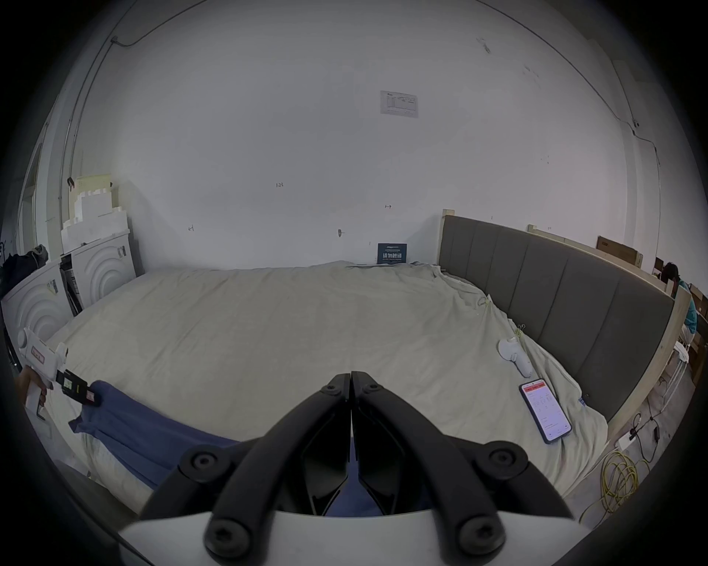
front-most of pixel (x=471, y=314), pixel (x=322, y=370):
pixel (x=322, y=370)
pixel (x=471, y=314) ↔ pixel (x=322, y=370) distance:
49.4 cm
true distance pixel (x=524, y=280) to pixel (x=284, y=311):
76.8 cm
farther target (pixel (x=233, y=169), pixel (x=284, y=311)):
pixel (x=233, y=169)
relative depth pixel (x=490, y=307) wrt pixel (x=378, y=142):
-36.7 cm
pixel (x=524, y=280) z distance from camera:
50.0 cm
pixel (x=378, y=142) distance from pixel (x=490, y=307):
99.6 cm
